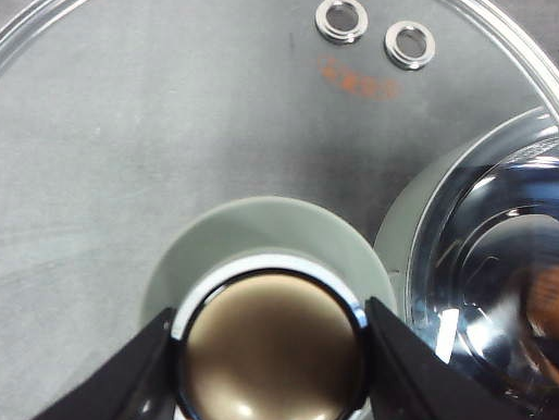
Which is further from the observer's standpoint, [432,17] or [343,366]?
[432,17]

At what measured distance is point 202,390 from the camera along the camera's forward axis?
10.2cm

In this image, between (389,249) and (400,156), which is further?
(400,156)

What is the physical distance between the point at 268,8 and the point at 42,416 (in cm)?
44.2

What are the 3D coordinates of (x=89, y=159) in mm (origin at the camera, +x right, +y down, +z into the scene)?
(-172, -46, 448)

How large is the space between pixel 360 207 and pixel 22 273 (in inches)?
11.82

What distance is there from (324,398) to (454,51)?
0.41 m

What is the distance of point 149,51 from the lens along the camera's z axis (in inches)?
18.09

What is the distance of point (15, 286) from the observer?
433 mm

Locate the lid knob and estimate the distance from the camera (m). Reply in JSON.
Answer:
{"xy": [272, 360], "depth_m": 0.101}

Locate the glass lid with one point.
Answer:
(188, 122)

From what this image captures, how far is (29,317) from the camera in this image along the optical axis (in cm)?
42.9

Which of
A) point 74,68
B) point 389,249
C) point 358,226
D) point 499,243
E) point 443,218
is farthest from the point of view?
point 74,68

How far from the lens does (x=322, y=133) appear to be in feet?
1.44

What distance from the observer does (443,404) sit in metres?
0.08

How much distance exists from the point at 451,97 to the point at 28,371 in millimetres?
434

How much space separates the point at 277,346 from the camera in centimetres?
10.1

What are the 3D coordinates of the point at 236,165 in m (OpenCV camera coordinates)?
(-0.038, -0.039, 0.440)

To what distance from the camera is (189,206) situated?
1.434 feet
